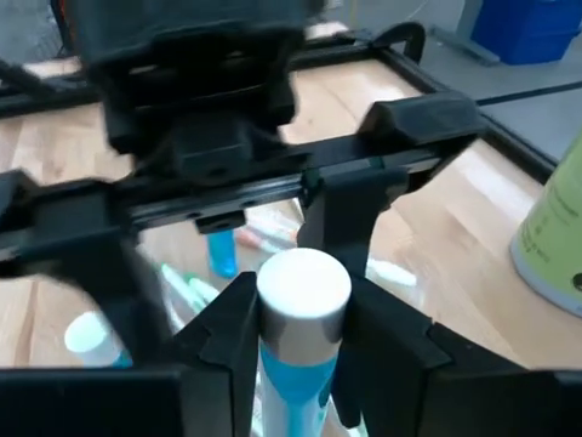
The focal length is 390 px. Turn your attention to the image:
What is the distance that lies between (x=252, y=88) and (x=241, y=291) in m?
0.07

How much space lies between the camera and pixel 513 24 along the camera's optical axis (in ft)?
8.36

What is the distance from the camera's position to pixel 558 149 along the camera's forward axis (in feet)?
6.41

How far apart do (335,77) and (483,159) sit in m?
0.25

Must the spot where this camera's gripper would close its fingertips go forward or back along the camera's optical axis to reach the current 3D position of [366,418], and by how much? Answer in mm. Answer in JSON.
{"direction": "back", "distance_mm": 26}

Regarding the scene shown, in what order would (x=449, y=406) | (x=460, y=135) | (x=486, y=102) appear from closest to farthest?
(x=449, y=406), (x=460, y=135), (x=486, y=102)

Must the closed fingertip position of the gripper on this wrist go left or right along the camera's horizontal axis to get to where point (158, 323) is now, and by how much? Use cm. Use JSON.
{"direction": "left", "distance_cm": 4.6}

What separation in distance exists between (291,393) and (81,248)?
7.3 centimetres

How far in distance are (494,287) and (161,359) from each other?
1.055 ft

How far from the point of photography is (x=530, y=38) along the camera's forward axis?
254.5 cm

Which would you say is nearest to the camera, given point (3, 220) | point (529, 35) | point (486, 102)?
point (3, 220)

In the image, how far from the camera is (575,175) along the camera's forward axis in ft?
0.89

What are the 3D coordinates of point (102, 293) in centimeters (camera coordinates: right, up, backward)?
(-5.9, -2.3, -11.7)

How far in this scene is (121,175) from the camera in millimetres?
419

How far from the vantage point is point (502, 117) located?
2.18 meters

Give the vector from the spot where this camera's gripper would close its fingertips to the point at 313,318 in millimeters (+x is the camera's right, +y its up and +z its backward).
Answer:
(3, -4, 19)

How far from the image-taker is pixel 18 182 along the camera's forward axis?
0.11m

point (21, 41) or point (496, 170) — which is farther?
point (21, 41)

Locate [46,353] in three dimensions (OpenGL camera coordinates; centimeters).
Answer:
(-17.6, -9.7, -26.6)

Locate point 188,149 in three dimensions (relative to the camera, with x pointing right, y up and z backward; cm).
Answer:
(-3.1, 2.1, -11.7)

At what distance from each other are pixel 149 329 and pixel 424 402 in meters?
0.09

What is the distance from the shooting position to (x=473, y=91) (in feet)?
7.86

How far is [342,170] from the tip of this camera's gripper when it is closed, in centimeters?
4.3

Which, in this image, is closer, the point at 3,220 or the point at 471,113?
the point at 3,220

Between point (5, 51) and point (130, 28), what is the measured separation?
3335mm

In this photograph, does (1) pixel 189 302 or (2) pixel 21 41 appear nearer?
(1) pixel 189 302

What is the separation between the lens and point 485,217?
38.2 cm
